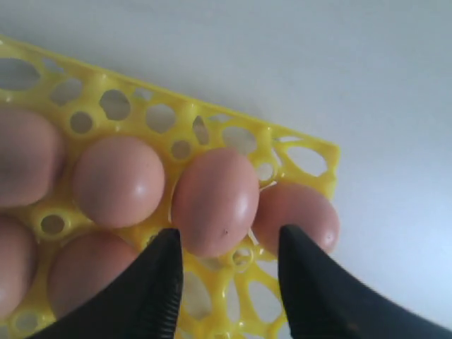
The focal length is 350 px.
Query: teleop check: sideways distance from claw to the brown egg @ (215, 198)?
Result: 5 mm to the left.
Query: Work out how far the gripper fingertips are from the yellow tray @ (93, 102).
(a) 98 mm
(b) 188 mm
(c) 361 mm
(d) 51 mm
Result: a
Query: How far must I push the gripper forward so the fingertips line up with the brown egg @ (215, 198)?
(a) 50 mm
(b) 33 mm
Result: b
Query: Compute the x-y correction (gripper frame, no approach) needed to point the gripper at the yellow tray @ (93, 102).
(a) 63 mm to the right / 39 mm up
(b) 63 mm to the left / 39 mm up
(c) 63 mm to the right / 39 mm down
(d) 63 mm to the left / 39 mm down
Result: b
